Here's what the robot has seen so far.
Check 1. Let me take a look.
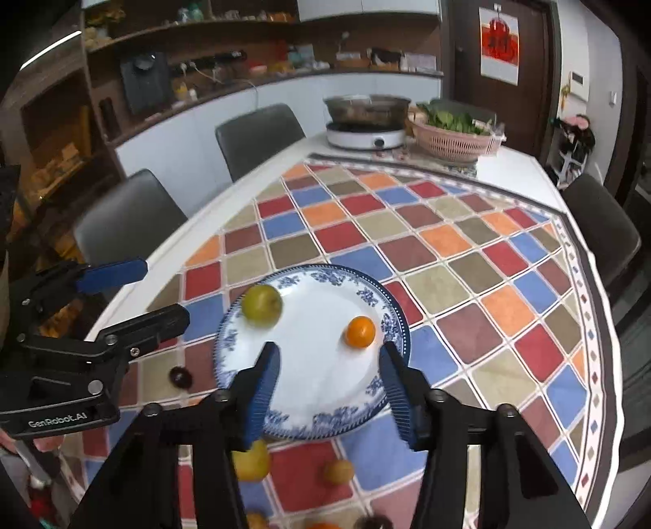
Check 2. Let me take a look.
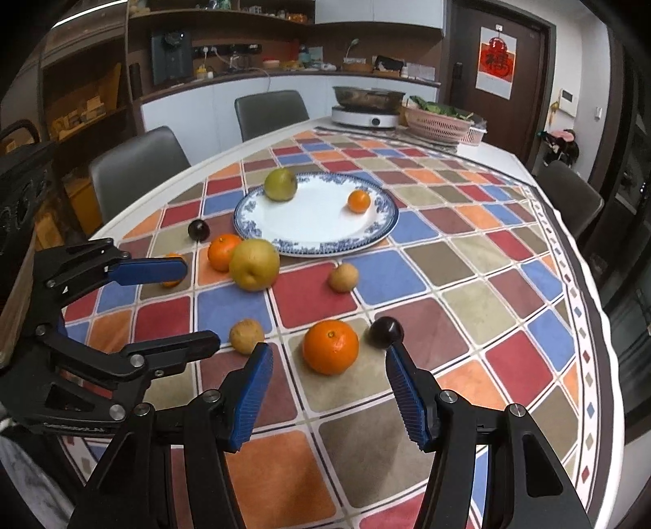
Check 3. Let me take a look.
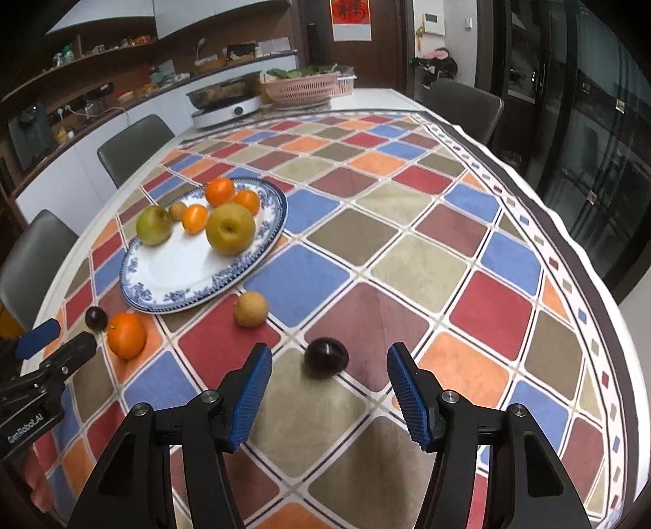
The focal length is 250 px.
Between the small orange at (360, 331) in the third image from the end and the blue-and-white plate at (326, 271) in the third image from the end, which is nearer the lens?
small orange
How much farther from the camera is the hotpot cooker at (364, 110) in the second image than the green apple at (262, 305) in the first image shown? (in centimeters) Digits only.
43.0
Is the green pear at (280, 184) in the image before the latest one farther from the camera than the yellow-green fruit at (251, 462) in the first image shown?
Yes
